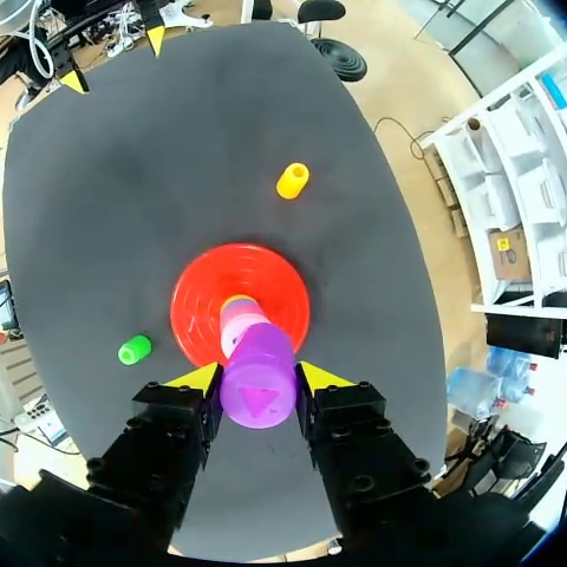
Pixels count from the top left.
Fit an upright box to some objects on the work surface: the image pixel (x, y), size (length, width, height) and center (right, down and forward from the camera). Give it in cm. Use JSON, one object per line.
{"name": "green cylinder", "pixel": [135, 350], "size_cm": [2.8, 2.6, 5.3], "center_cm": [-17.6, 8.1, 25.8]}
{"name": "yellow cylinder", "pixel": [294, 178], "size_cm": [3.1, 2.9, 5.1], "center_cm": [1.2, -12.4, 29.5]}

